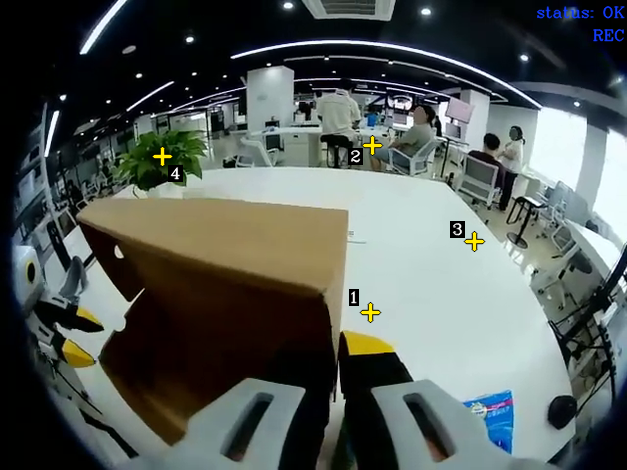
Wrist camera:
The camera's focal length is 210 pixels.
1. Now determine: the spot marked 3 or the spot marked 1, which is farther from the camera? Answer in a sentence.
The spot marked 3 is more distant.
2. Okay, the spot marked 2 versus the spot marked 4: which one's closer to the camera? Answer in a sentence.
The spot marked 4 is in front.
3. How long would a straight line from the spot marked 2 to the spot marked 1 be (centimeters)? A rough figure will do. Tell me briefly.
About 284 cm, straight-line.
